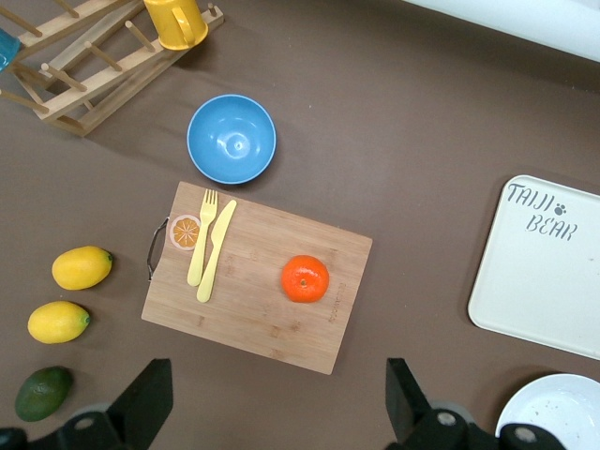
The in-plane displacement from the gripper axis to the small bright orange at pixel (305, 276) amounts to 13 millimetres to the right and 40 millimetres down.
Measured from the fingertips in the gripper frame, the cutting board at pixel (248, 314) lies 79 millimetres to the left, 115 millimetres down and 423 millimetres forward.
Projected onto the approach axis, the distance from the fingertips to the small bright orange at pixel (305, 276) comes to 371 millimetres.
